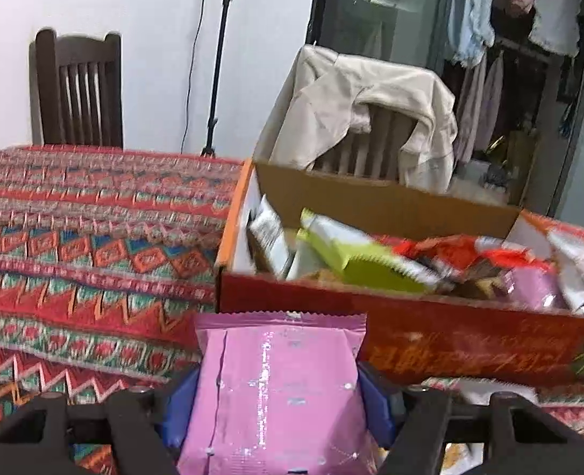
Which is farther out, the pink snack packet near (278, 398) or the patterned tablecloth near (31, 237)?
the patterned tablecloth
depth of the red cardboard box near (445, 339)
221 mm
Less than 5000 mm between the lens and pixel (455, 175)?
yes
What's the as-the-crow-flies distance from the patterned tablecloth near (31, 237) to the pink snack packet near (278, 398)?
326 mm
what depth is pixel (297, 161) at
1143 mm
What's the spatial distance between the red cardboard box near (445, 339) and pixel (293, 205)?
240 mm
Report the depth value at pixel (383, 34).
1880 mm
